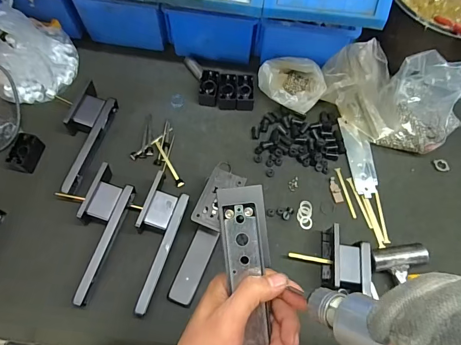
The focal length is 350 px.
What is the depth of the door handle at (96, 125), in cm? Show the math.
Endpoints: (110, 97), (61, 192)
True size ≈ 16.5 cm
Size in the image = √((110 − 61)² + (192 − 97)²) = 107 px
Distance = focal length × true size ÷ size in the image = 350 × 16.5 ÷ 107 = 54.0 cm
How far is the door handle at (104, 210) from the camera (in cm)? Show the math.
Endpoints: (129, 184), (74, 305)
True size ≈ 18.4 cm
Size in the image = √((129 − 74)² + (305 − 184)²) = 133 px
Distance = focal length × true size ÷ size in the image = 350 × 18.4 ÷ 133 = 48.4 cm
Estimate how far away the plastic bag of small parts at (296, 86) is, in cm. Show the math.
Endpoints: (258, 85), (326, 85)
True size ≈ 11.2 cm
Size in the image = 326 − 258 = 68 px
Distance = focal length × true size ÷ size in the image = 350 × 11.2 ÷ 68 = 57.6 cm
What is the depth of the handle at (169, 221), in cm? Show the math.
Endpoints: (183, 193), (138, 316)
True size ≈ 18.1 cm
Size in the image = √((183 − 138)² + (316 − 193)²) = 131 px
Distance = focal length × true size ÷ size in the image = 350 × 18.1 ÷ 131 = 48.4 cm
